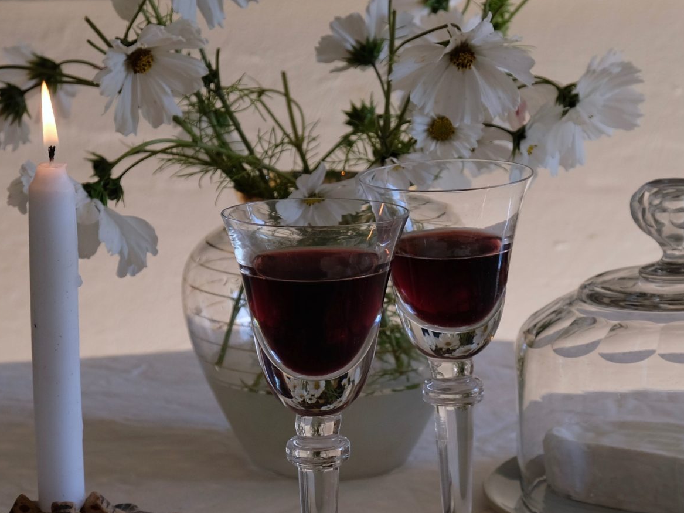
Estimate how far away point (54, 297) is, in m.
0.730
